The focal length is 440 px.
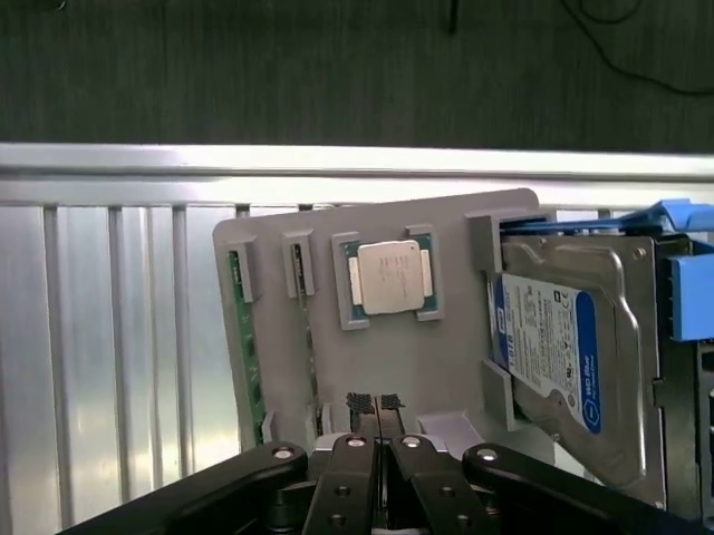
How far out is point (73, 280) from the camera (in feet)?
0.893

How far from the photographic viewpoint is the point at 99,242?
271 mm

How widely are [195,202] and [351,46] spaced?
3.201 ft

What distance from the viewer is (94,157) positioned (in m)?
0.267

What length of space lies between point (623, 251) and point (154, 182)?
254 millimetres

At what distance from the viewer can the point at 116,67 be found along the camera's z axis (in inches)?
41.29

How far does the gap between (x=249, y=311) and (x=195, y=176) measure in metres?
0.091

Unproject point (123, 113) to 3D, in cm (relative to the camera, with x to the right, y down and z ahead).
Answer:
(-56.5, -38.8, 105.7)

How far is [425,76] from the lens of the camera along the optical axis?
3.645ft

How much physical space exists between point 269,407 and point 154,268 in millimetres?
114

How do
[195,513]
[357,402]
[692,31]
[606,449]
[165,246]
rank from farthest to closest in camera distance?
[692,31] > [165,246] > [606,449] > [357,402] > [195,513]

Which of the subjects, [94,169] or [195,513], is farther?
[94,169]

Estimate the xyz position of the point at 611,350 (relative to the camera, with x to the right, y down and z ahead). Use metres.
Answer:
(0.093, 0.028, 0.159)

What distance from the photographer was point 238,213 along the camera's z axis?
0.278 m

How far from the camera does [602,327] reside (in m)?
0.162

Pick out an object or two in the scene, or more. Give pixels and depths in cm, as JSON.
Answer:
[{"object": "hard drive", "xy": [558, 358], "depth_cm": 19.7}, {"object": "ram", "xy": [248, 346], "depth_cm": 25.8}, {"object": "CPU chip", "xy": [389, 276], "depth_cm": 26.5}]

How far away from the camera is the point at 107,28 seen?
1.041 meters

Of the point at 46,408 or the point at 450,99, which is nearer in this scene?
the point at 46,408
